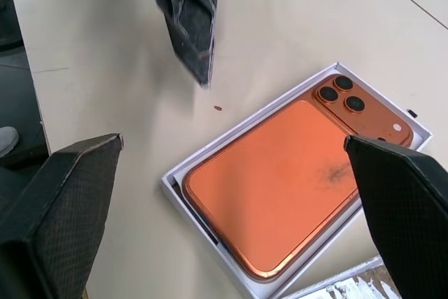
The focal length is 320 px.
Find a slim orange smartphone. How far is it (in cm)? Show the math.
Position in the image: (271, 190)
Opposite edges: (257, 125), (340, 212)
Size in the image = √((340 − 257)² + (212 − 125)²) = 120 px
Actual size ≈ 7.8 cm
Depth = focal length × actual size ÷ size in the image = 320 × 7.8 ÷ 120 = 20.8 cm
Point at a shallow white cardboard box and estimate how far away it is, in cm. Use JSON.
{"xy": [259, 294], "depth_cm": 17.6}
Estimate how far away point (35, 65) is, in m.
0.274
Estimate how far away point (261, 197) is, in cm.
20.1
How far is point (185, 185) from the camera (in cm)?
20.2
